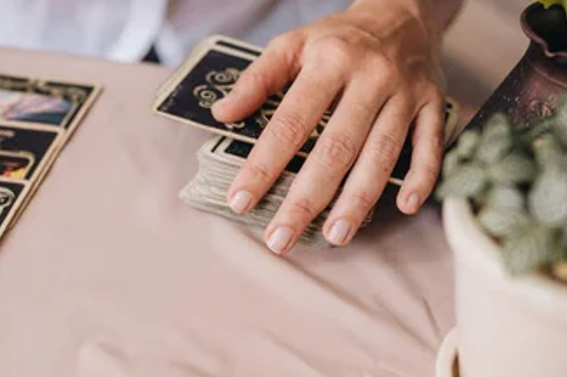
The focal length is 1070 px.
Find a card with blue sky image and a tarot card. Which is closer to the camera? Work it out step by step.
Card with blue sky image: pixel (27, 100), depth ≈ 55.5 cm
Tarot card: pixel (217, 86), depth ≈ 50.2 cm
Comparison: 50.2 < 55.5
Answer: tarot card
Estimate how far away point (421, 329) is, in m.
0.43
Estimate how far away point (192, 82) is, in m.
0.50
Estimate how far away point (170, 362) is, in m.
0.41
